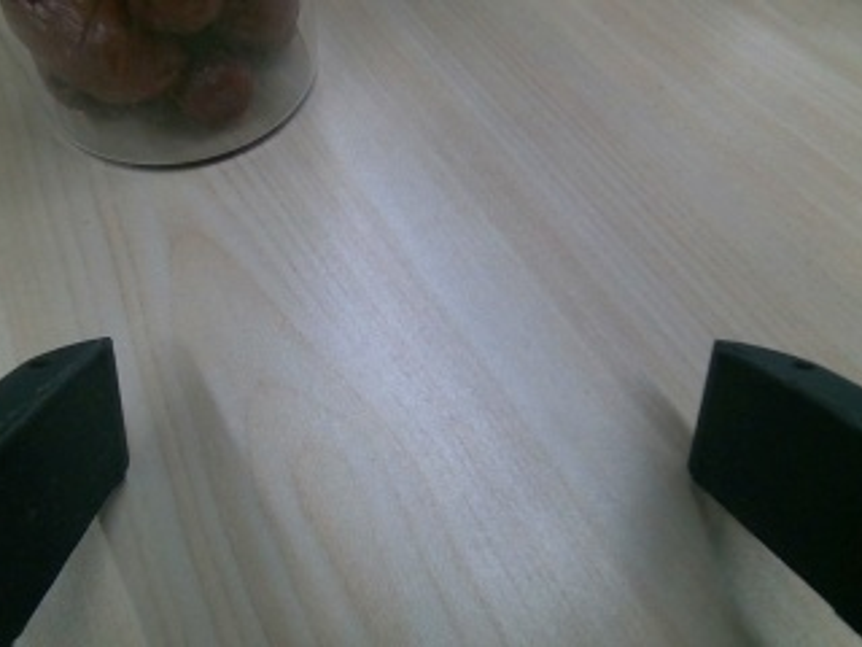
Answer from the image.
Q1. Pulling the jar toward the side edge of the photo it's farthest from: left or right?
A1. right

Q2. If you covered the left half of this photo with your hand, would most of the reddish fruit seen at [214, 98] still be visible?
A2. no

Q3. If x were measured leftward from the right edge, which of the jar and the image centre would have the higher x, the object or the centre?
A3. the object

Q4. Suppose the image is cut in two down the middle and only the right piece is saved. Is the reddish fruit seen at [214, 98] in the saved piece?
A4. no

